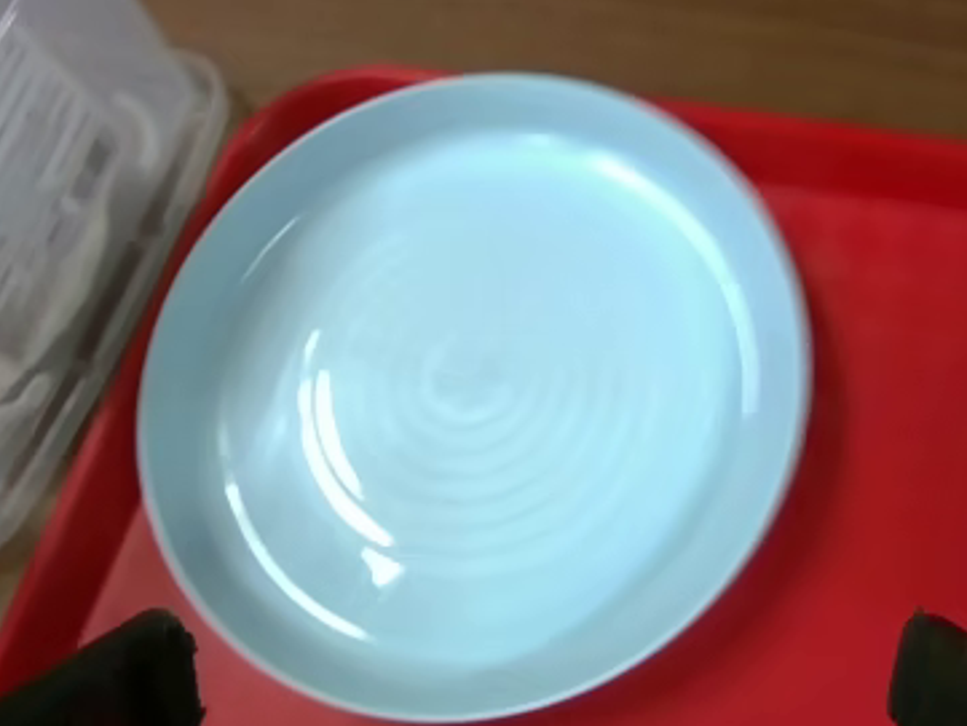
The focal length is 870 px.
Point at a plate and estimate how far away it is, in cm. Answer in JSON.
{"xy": [480, 363], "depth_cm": 25.6}
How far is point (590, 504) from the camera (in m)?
0.234
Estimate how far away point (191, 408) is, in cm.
25.3
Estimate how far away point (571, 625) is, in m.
0.220
